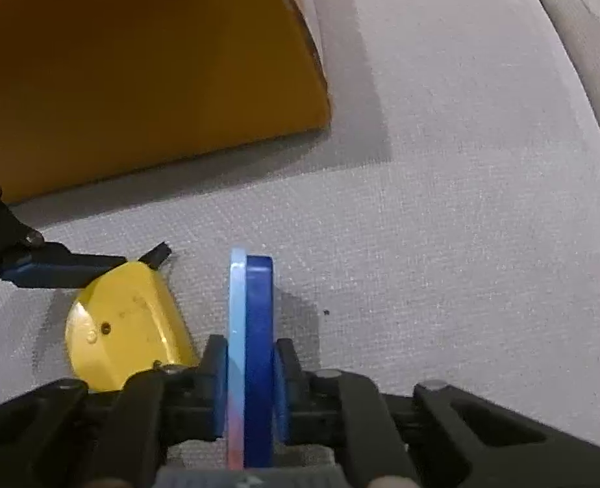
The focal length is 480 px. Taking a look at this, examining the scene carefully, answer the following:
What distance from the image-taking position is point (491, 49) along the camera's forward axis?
0.211 m

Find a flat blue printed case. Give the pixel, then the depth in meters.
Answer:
(253, 309), 0.142 meters

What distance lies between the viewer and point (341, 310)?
0.608 feet

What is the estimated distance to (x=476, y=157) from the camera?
194 mm

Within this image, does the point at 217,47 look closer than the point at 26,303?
Yes

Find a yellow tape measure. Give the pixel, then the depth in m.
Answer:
[125,323], 0.183 m

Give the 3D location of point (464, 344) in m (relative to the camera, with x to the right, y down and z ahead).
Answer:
(0.061, 0.037, 0.171)

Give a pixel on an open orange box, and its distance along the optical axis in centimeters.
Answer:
(105,56), 16.5 centimeters

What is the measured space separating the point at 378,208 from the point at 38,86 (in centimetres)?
15.0

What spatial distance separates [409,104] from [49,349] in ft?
0.674

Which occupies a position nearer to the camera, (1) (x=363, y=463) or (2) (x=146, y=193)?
(1) (x=363, y=463)

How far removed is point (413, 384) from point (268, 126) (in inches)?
4.89

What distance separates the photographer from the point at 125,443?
0.066m

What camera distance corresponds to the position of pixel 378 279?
0.186 meters

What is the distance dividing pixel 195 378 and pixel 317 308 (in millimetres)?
90

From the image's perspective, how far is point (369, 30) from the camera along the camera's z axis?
0.231m

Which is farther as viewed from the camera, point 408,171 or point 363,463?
point 408,171

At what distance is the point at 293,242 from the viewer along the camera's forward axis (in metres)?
0.200

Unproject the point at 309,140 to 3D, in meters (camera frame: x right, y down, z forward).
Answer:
(0.004, -0.047, 0.215)

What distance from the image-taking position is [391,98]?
0.698ft
